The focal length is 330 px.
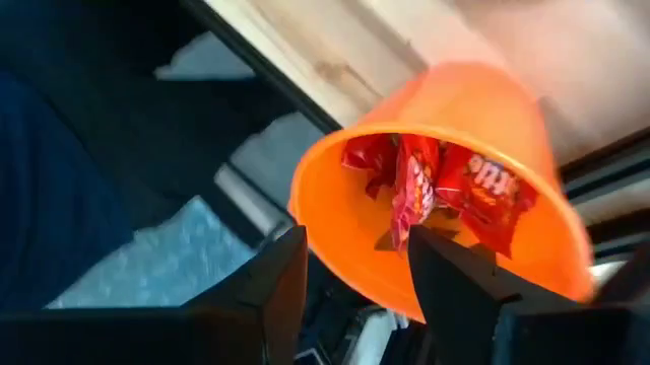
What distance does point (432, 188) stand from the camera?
179mm

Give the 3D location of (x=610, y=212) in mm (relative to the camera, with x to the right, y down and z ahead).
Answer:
(187, 20, 218)

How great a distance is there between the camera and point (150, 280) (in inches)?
70.65

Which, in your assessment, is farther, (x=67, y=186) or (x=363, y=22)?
(x=67, y=186)

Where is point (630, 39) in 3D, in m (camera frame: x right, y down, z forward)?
(0.155, -0.075, 0.170)

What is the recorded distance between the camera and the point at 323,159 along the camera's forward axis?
0.599 ft

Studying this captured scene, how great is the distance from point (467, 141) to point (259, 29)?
0.216 metres

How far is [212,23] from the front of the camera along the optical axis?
0.289m

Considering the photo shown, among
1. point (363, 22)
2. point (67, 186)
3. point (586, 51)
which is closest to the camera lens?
point (586, 51)

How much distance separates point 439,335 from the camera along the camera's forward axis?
3.29 inches

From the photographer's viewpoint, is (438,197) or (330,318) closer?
(438,197)

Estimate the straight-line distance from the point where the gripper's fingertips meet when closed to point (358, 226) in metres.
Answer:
0.117

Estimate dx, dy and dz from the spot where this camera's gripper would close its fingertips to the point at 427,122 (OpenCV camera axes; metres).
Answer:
(0.027, -0.042, 0.021)

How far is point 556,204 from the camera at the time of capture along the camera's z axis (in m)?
0.120

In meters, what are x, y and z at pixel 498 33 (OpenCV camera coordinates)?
(0.100, -0.089, 0.195)

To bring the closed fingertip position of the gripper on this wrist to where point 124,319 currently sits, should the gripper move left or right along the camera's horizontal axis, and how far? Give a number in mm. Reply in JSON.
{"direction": "left", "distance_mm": 32}

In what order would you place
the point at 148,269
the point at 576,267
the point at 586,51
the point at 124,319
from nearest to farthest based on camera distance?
the point at 124,319 → the point at 576,267 → the point at 586,51 → the point at 148,269

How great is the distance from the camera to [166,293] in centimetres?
182.0

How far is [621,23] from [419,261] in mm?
177

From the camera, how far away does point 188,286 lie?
1.908 m

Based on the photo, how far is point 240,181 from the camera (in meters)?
2.116

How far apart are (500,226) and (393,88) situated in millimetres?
127

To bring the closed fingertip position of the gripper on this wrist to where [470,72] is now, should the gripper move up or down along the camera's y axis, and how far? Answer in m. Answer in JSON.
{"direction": "up", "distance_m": 0.086}

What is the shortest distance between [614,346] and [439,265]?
0.146 ft

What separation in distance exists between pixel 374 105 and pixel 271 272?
21.7 cm

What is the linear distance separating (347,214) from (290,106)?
0.136 m
